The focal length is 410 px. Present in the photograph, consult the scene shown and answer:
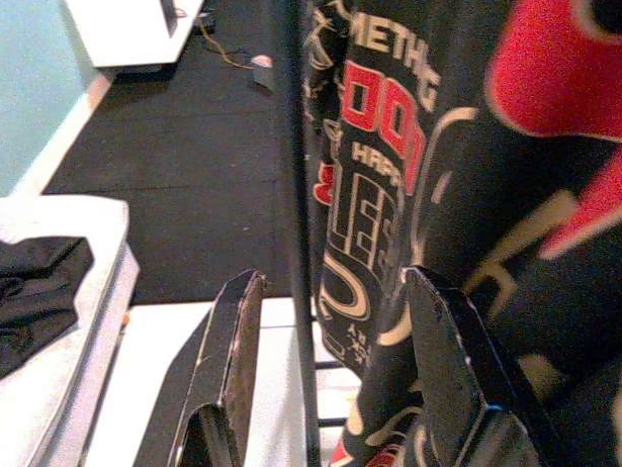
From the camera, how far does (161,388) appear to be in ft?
0.230

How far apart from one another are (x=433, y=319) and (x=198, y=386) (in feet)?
0.167

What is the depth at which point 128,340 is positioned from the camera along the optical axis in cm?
88.2

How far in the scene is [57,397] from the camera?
538 mm

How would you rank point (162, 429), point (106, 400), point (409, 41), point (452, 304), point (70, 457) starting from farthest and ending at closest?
point (106, 400), point (70, 457), point (409, 41), point (452, 304), point (162, 429)

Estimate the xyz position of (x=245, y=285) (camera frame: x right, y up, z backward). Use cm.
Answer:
(-1.5, -1.2, -9.2)

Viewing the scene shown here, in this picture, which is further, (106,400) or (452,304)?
(106,400)

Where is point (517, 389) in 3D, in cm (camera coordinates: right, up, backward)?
(3.5, -2.6, -6.9)

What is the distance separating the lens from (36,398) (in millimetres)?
525

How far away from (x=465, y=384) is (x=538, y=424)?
12 millimetres

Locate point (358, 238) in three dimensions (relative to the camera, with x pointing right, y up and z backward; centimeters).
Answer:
(3.1, -0.3, -26.7)

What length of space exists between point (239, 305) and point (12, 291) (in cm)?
66.1

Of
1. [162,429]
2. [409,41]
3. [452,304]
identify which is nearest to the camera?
[162,429]

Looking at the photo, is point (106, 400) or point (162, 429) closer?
point (162, 429)

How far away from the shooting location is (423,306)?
9.6 centimetres

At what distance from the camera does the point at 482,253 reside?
101 millimetres

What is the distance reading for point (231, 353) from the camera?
74mm

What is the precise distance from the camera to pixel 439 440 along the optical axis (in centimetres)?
8.2

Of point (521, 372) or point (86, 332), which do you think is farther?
point (86, 332)

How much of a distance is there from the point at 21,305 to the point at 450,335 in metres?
0.658

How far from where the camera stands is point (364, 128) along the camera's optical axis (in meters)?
0.223

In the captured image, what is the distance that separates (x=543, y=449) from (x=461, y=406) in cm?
1.5

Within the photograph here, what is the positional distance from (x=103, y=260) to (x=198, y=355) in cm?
69.1
